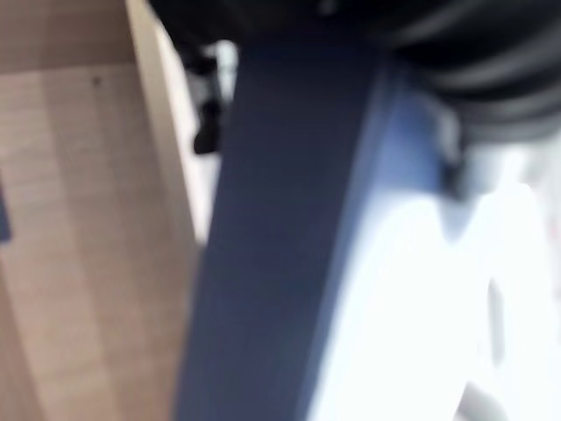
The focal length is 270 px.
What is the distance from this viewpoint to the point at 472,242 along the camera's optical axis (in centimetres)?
10.5

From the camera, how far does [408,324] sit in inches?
3.81

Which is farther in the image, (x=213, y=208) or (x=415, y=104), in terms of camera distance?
(x=213, y=208)

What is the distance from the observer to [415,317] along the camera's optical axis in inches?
3.87

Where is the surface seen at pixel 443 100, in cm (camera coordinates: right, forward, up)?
(3.5, 6.1, 2.8)

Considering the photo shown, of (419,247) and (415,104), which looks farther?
(419,247)

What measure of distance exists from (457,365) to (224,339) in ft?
0.36

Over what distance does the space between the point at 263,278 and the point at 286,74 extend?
0.06 m

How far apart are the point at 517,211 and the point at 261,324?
0.12 m

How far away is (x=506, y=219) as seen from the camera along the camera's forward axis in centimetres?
11.2

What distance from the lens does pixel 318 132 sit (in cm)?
6.9

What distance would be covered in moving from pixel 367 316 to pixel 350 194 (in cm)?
3.9

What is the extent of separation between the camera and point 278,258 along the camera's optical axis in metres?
0.08

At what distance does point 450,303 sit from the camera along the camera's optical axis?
0.354 ft

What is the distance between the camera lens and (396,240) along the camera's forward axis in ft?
0.27

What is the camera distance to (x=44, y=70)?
0.31 m

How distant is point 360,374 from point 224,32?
109mm

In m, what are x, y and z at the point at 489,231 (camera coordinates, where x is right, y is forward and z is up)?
(0.080, 0.109, -0.002)

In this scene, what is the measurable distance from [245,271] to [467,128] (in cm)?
7.1

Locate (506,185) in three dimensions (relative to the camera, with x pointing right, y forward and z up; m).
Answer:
(0.056, 0.070, 0.011)
